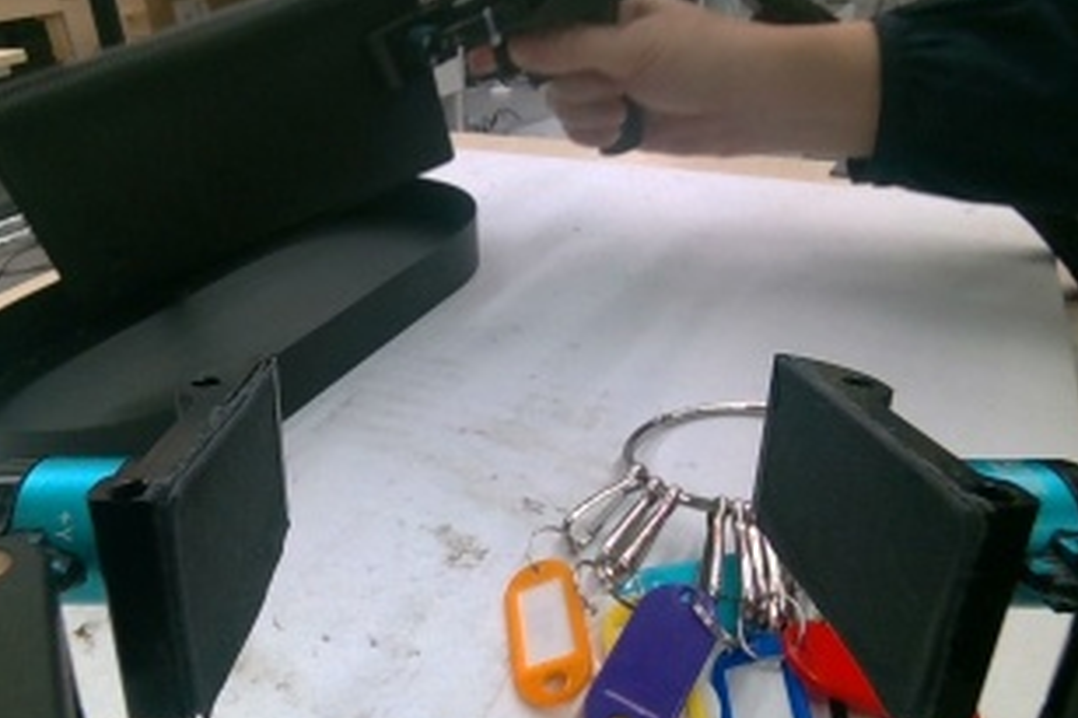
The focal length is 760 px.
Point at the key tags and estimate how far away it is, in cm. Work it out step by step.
Position in the image: (659, 663)
Endpoints: (612, 650), (690, 691)
Apparent size = √((690 − 612)² + (691 − 650)²) = 88 px
Physical size ≈ 2.0 cm
Distance from the camera = focal length × physical size / apparent size = 760 × 2.0 / 88 = 17.3 cm
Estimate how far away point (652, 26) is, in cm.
34.6
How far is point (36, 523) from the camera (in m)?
0.083
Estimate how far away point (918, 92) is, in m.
0.350
